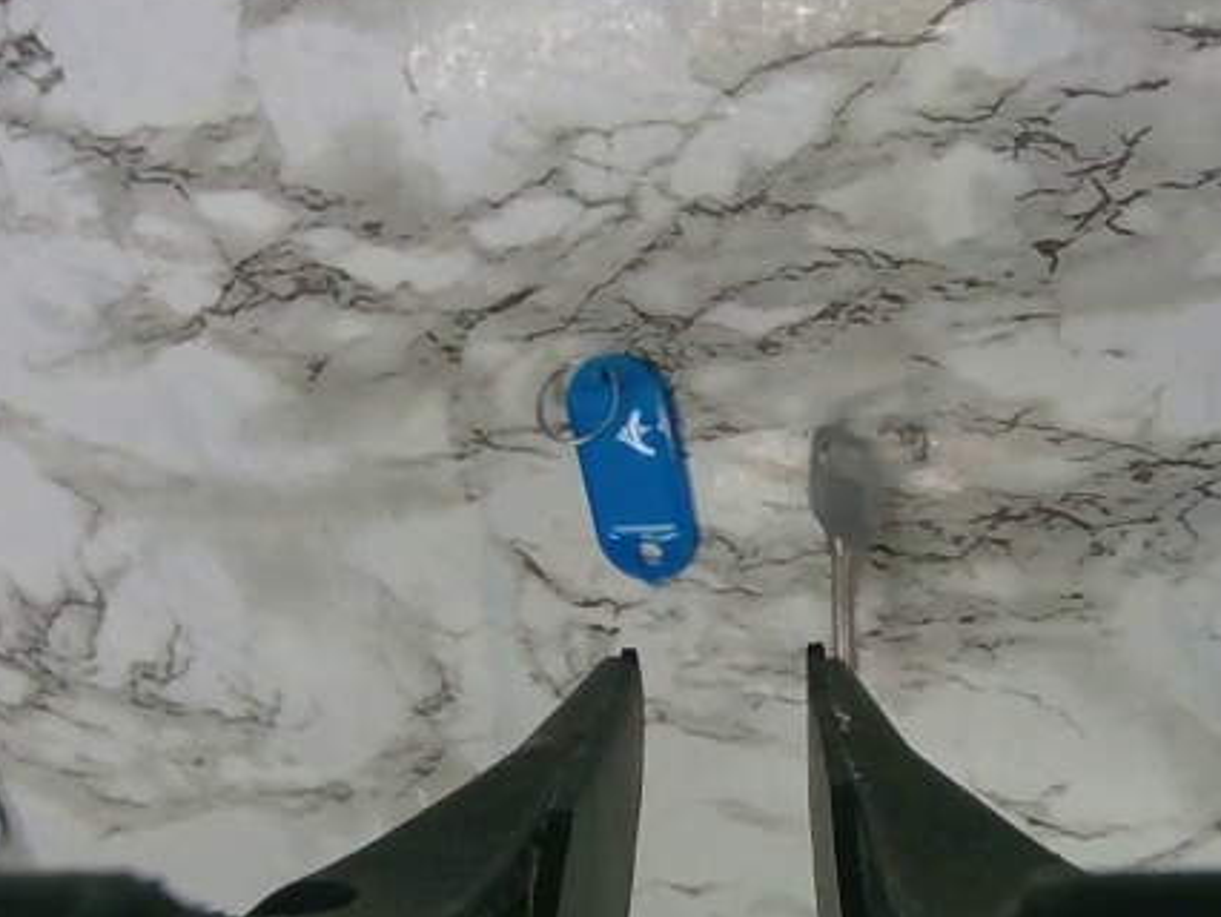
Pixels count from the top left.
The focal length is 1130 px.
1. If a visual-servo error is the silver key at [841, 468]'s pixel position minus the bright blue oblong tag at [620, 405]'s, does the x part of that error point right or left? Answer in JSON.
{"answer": "right"}
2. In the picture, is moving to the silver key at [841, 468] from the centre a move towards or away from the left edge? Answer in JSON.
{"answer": "away from"}
